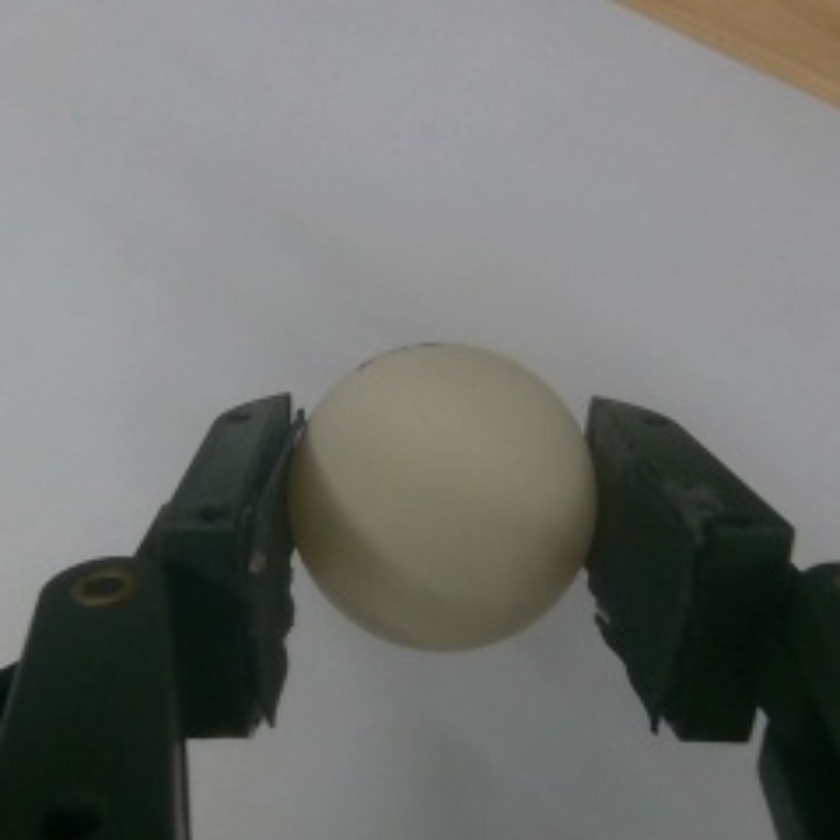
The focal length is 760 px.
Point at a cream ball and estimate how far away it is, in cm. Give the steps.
Pixel: (439, 495)
Endpoints: (292, 497), (596, 497)
Size in pixels = 596 - 292 = 304 px
Physical size: about 3.7 cm
Depth = focal length * physical size / size in pixels = 760 * 3.7 / 304 = 9.2 cm
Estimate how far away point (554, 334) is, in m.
0.219
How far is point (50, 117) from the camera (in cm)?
25.8
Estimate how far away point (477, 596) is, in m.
0.088
